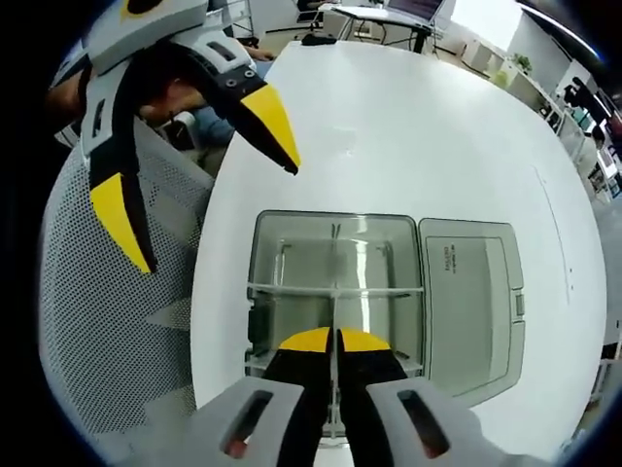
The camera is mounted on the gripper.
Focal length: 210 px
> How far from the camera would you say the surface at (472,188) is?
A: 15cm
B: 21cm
B
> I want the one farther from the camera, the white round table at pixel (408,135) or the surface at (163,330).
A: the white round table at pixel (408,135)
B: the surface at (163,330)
A
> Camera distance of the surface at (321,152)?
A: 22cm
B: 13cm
A
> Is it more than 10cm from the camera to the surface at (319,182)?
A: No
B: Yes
B
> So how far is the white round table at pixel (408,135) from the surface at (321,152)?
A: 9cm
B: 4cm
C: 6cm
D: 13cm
D
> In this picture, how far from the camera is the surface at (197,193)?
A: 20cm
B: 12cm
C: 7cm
A
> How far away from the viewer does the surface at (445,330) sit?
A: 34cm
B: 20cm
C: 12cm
C
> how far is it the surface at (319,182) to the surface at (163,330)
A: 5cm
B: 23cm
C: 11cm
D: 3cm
B
